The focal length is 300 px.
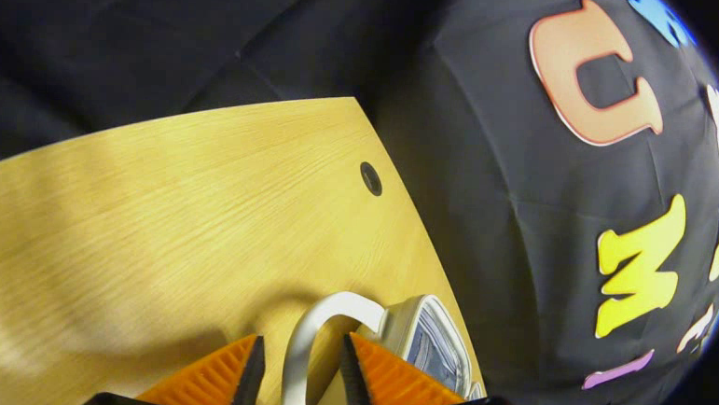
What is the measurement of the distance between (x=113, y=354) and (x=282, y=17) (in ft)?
1.80

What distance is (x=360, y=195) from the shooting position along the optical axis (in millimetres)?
340

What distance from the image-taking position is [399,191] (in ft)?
1.57

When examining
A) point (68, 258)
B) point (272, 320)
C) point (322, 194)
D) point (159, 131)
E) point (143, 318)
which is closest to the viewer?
point (68, 258)

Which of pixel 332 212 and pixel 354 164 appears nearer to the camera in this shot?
pixel 332 212

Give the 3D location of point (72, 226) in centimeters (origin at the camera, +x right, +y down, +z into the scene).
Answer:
(-11.5, 0.9, 7.7)

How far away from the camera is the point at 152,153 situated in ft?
0.41

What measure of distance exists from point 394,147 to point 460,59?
0.684 feet

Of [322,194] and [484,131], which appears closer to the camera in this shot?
[322,194]

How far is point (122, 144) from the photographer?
0.361 ft

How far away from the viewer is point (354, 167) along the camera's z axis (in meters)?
0.36

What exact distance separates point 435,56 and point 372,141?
19.3 centimetres

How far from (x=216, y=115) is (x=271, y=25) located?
14.69 inches

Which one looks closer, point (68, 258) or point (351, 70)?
point (68, 258)

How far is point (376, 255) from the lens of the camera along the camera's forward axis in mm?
318

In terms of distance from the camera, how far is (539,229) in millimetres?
462

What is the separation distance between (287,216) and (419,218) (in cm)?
35.2

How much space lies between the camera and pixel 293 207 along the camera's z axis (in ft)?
0.73

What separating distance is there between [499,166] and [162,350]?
0.50m

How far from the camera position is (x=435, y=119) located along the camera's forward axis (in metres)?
0.45

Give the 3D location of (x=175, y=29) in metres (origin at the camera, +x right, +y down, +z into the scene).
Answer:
(-0.274, -0.324, 0.326)

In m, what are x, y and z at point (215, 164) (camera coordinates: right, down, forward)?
(-0.087, -0.027, 0.164)

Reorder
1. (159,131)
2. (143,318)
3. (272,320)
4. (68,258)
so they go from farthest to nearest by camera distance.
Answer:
(272,320) → (159,131) → (143,318) → (68,258)
